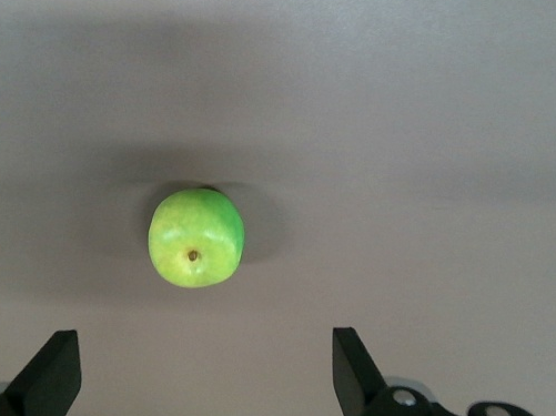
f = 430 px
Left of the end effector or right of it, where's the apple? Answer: Left.
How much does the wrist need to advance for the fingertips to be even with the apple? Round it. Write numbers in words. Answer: Seventeen centimetres.
